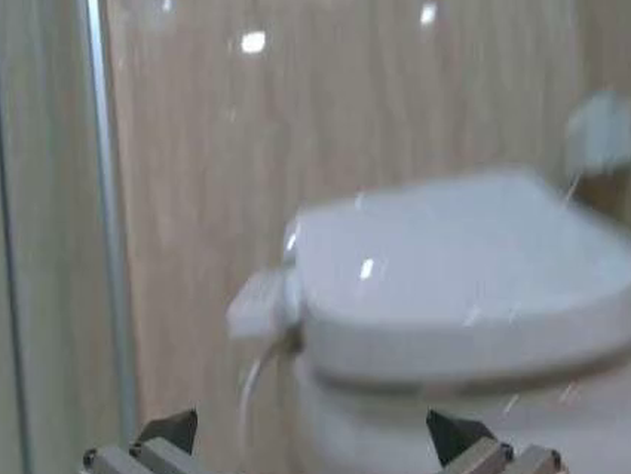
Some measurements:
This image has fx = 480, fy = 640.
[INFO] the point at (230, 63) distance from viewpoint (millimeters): 1066
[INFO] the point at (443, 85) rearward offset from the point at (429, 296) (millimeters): 660
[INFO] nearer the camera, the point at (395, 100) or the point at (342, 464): point at (342, 464)
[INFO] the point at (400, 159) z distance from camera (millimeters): 1054
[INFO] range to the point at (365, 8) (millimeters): 1082
